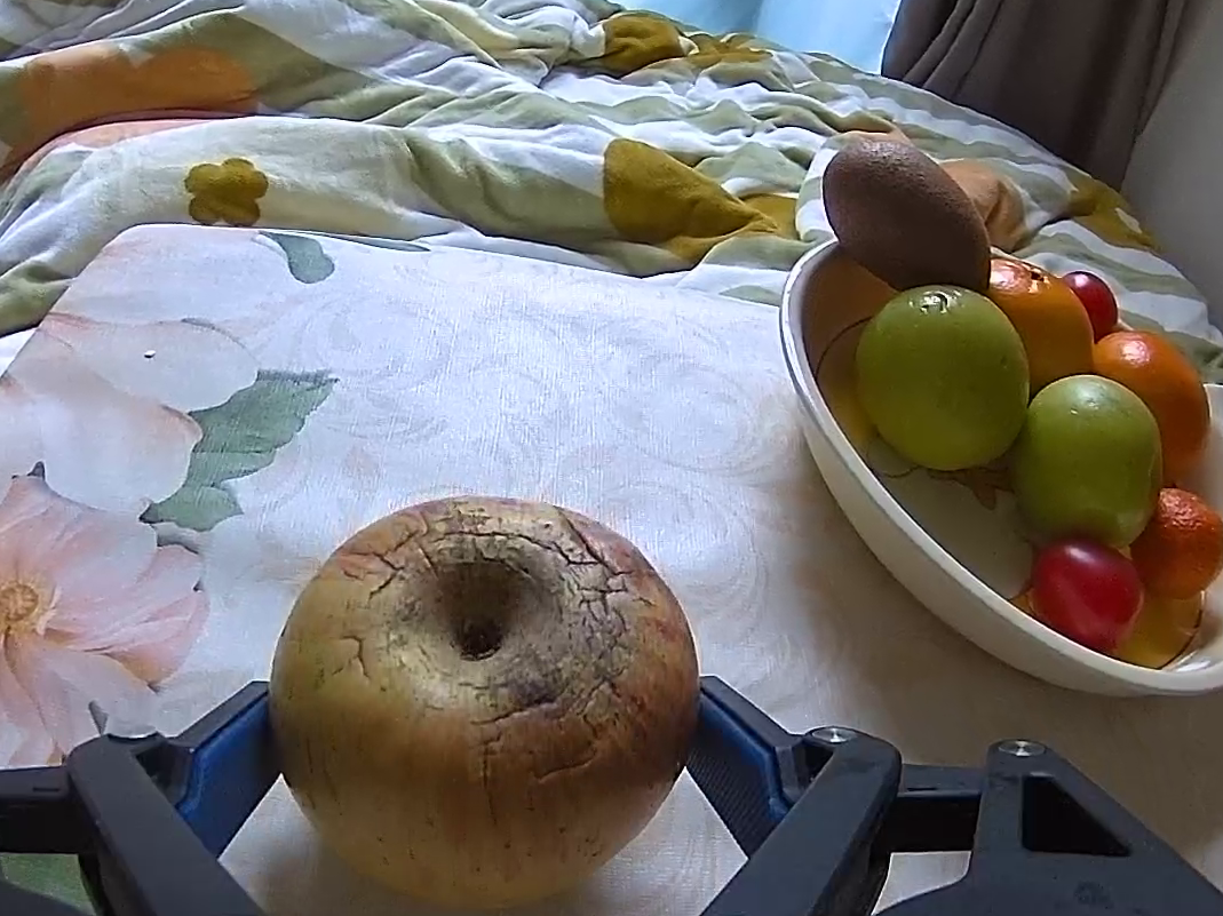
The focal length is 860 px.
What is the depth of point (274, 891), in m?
0.151
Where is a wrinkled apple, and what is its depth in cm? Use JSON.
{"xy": [483, 700], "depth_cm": 11.7}
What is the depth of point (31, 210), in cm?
59.3
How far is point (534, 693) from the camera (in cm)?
11.7
